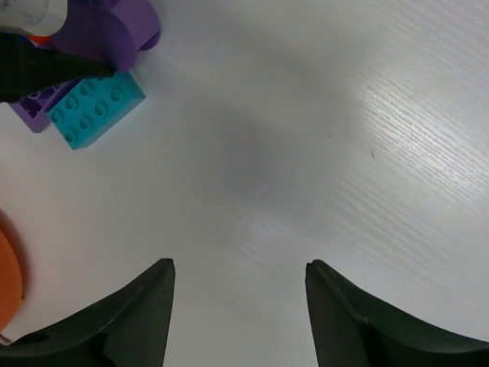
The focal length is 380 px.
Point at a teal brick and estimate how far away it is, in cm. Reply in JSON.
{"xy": [90, 109], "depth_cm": 25.5}
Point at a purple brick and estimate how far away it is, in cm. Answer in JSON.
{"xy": [111, 24], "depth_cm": 21.9}
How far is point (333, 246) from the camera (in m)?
0.27
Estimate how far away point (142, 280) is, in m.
0.12
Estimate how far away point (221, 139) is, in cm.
26.1
